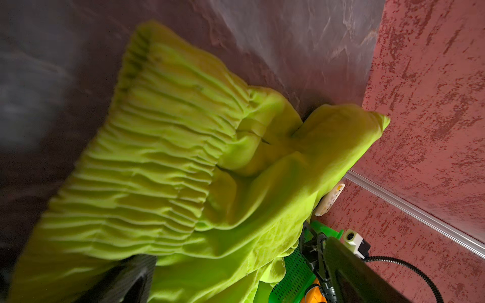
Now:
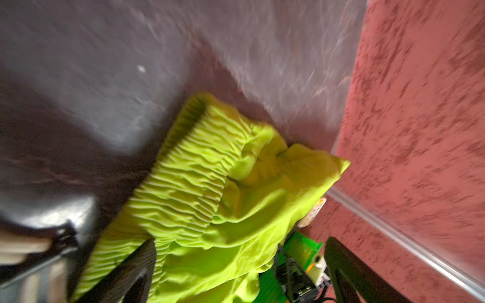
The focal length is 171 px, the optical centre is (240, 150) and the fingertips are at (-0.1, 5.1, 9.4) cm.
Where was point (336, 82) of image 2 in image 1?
[358, 40]
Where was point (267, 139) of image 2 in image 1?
[275, 112]
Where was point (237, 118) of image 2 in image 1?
[222, 75]
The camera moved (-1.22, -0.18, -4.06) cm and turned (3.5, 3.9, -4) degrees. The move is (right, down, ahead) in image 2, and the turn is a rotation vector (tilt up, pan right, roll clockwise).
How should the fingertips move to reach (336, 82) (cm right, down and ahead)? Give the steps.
Match in image 1: (358, 40)
Lens distortion: small
Corrected for the turn = (358, 40) rotated by (-3.5, -3.9, 4) degrees = (344, 66)
Parallax in y = 66 − 82 = -16 px
Pixels from centre = 66 − 150 = -84 px
Depth = (focal length × move down − pixels from centre × move ahead) / parallax = (171 × (-0.18) − (-84) × (-4.06)) / (-16) = (-30.78 − 341.04) / (-16) = -371.82 / (-16) = 23.2 cm
Right of the camera ≈ 13.0 cm
Down from the camera ≈ -8.6 cm
Offset = (right, down, depth) − fingertips = (13.0, -8.6, 23.2) − (-0.1, 5.1, 9.4) = (13.1, -13.7, 13.8) cm
Would closing now pinch that exact spot? no
